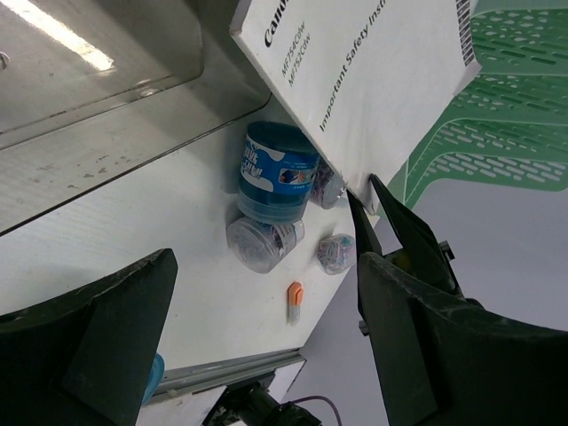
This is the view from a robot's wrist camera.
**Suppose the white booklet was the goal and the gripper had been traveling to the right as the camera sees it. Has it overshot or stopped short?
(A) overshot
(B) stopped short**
B

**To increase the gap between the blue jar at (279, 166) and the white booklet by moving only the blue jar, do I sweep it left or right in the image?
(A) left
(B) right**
A

